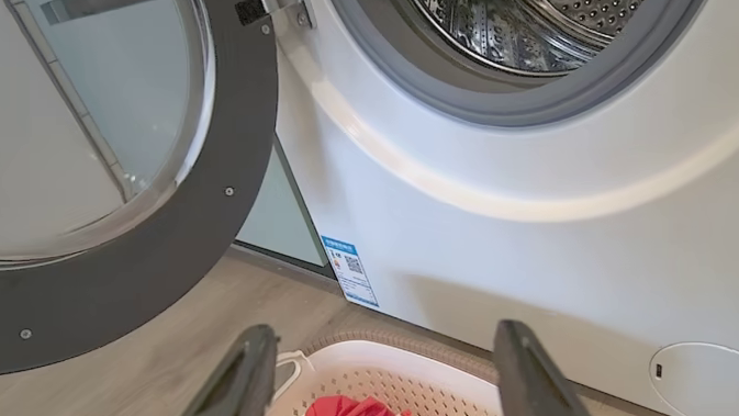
How much is the distance from the washing machine seen at 667,187 to the blue label sticker seen at 348,271? A rough figure will do.
45 centimetres

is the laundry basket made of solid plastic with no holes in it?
no, the basket has lots of small holes in its side.

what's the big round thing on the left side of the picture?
it's the open door of a washing machine, with a dark rim and a glass middle.

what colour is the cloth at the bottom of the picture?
bright red

Where along the depth axis is the surface at 426,161, counting from the camera? A rough figure will do.
53 centimetres

